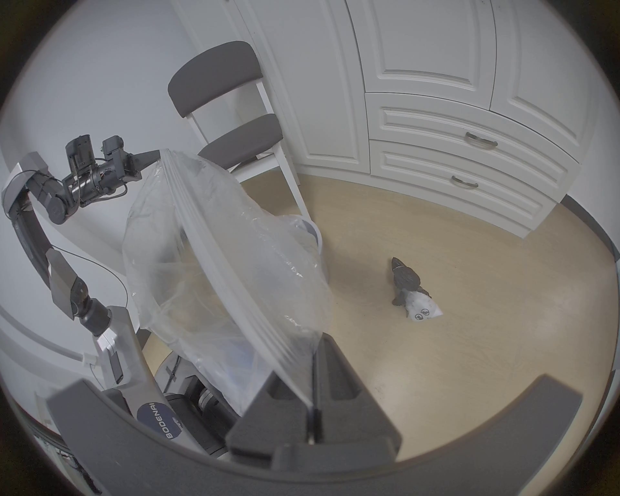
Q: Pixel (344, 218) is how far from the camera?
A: 73.9 cm.
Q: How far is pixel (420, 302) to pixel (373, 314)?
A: 15.6 cm.
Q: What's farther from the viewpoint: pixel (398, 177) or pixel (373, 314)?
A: Pixel (398, 177).
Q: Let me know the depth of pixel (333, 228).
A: 72.9 cm.
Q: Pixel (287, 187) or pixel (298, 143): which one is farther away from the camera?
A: Pixel (287, 187).
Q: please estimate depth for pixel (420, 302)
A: 41.6 cm.
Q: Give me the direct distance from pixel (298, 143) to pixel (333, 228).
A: 49.0 cm.
